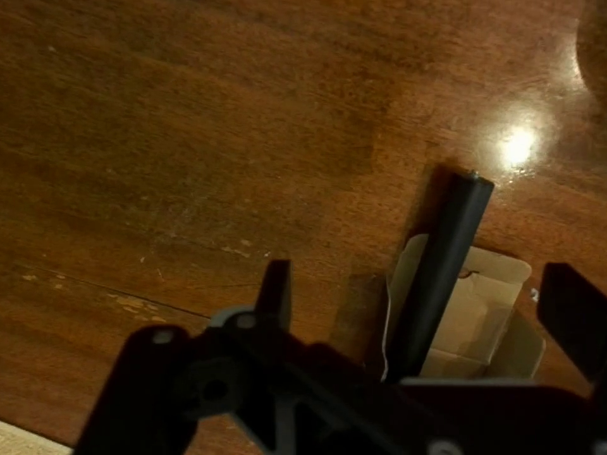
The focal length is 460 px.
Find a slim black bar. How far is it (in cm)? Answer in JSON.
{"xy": [450, 241], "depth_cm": 27.4}
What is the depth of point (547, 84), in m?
0.275
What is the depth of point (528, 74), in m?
0.274
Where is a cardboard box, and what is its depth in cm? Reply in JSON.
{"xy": [487, 343], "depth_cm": 32.7}
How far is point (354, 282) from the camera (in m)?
0.321
